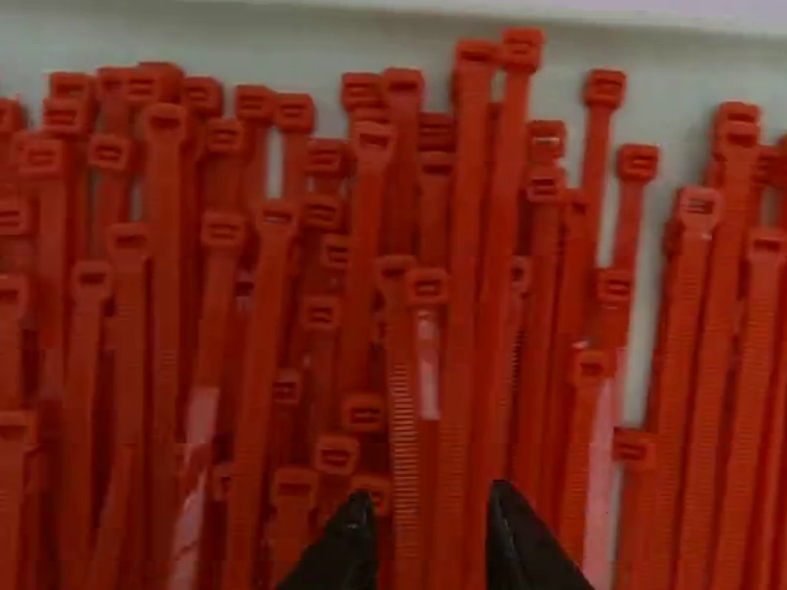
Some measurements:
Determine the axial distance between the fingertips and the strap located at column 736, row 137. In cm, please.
6.5 centimeters

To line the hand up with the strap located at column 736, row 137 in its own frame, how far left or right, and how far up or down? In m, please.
Right: 0.070 meters, up: 0.050 meters

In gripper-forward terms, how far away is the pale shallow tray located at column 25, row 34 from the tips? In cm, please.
7.6 centimeters

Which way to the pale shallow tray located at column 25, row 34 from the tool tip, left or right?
Left

